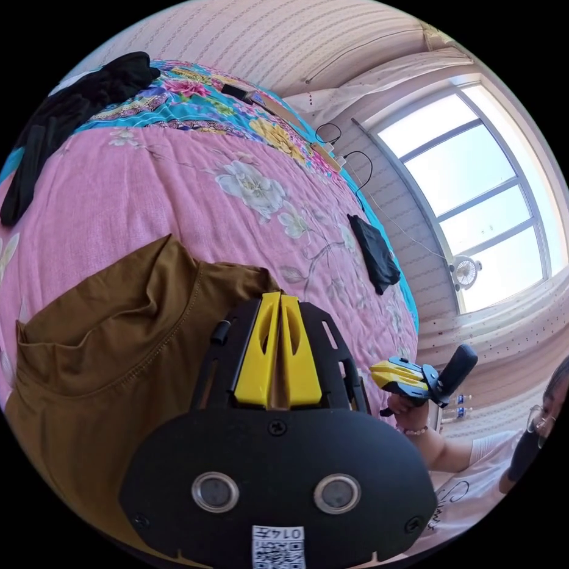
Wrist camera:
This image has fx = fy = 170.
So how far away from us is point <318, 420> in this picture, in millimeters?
Point <318, 420> sits about 45 mm away.
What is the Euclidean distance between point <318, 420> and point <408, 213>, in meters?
That's roughly 1.715 m.
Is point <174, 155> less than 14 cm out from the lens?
No.
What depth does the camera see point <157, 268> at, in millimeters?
About 124 mm.
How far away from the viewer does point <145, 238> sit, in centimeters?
Approximately 12.5 cm.
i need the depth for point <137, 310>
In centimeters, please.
Approximately 10.4 cm.
